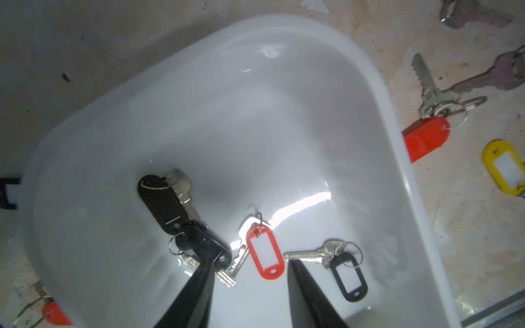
the small silver metal key located at column 460, row 11 offset from fingertips along pointing direction ... 4.0 inches
the small silver metal key located at column 460, row 11 vert. offset from the gripper's centerline, wrist cam ... 4.7 inches up
the small silver metal key located at column 460, row 11 side-to-side offset from the fingertips ... 5.8 inches right
